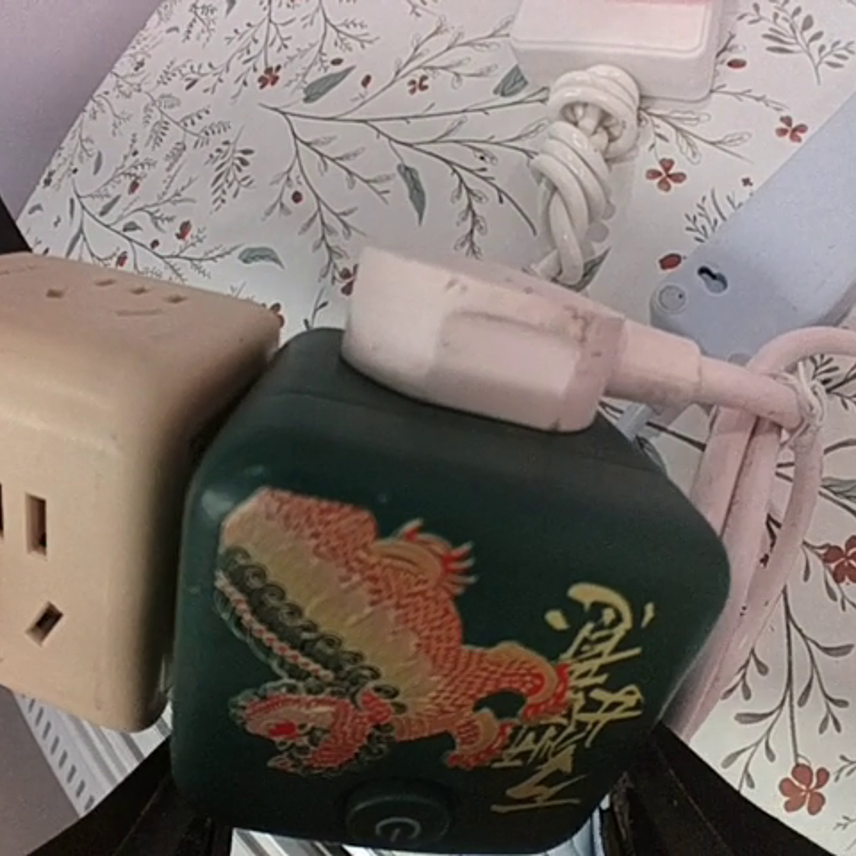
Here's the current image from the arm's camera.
| fingertip-to-light blue power strip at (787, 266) displacement | 0.108 m to the right / 0.067 m up / 0.089 m forward |
